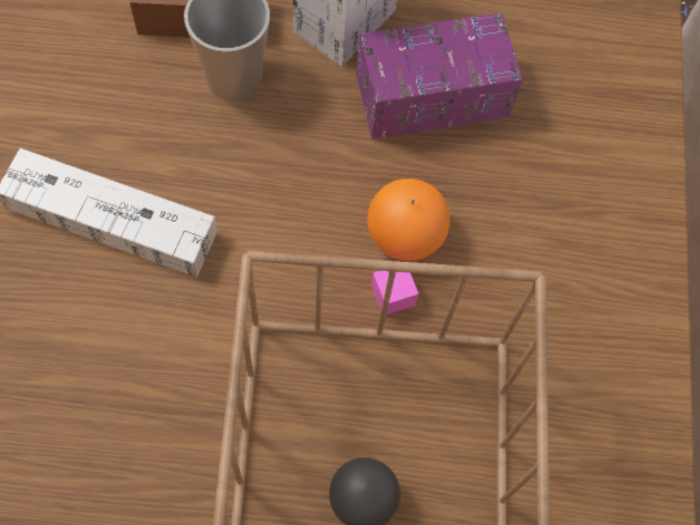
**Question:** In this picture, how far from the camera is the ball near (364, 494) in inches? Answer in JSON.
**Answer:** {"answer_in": 31.7}

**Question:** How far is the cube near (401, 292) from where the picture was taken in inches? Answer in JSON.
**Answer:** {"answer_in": 35.3}

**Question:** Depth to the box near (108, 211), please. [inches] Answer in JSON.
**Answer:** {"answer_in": 35.8}

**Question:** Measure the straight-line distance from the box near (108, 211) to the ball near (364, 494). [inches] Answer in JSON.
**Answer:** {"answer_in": 13.0}

